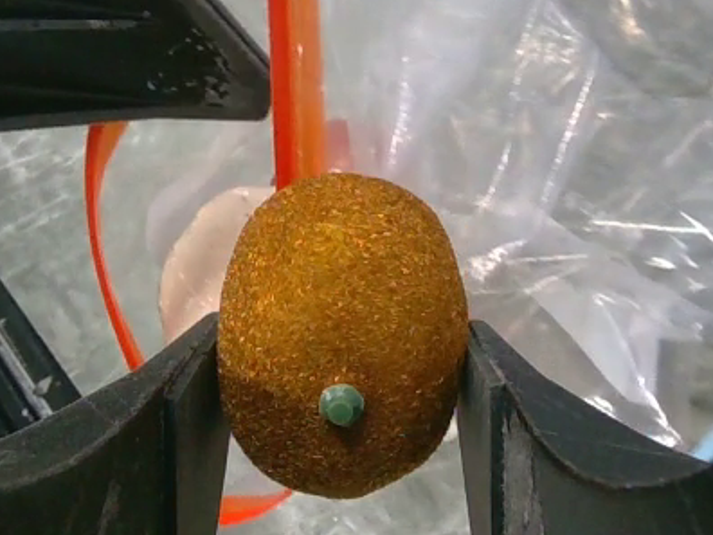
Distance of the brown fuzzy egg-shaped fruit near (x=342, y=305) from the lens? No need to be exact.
approx. 0.11 m
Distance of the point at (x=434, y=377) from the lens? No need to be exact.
approx. 0.12 m
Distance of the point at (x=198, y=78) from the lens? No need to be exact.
approx. 0.17 m
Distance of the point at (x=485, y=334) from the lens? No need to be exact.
approx. 0.13 m
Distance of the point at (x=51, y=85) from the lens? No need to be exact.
approx. 0.16 m
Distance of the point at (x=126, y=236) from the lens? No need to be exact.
approx. 0.41 m
